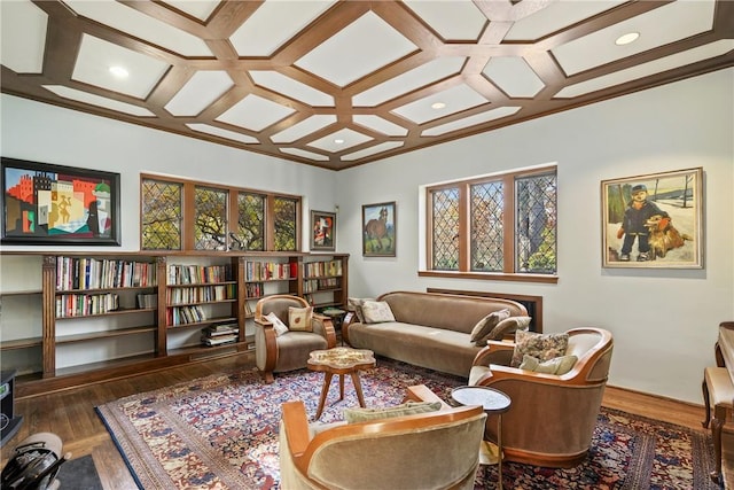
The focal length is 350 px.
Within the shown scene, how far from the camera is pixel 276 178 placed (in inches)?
224

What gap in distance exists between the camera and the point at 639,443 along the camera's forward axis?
2.50 m

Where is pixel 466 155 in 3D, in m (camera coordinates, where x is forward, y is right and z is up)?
(4.74, 1.36, 1.23)

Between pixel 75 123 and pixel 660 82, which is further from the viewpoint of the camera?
pixel 75 123

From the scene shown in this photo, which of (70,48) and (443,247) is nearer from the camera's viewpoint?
(70,48)

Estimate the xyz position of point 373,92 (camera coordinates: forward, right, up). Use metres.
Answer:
(3.45, 0.06, 1.52)

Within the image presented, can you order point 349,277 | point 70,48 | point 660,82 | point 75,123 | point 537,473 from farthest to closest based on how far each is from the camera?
point 349,277
point 75,123
point 660,82
point 70,48
point 537,473

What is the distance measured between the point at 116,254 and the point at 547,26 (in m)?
4.65

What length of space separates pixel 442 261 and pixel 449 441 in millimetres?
4068

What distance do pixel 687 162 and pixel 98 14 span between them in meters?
4.80

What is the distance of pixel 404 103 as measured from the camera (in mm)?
3711

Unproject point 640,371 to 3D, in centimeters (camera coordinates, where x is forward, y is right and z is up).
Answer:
(336, 266, -123)

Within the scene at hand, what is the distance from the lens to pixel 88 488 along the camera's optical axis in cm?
202

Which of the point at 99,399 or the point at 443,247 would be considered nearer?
the point at 99,399

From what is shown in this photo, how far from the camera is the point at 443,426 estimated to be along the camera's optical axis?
1212 mm

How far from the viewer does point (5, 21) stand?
7.63 feet

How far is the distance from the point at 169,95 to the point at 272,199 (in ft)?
7.80

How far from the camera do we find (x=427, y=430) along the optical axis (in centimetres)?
119

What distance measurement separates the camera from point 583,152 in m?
3.71

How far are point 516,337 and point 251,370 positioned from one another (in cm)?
301

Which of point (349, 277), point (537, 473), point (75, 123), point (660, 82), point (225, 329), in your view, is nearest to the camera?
point (537, 473)

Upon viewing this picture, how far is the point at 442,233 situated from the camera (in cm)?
521

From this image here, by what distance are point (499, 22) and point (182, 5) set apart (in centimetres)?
207
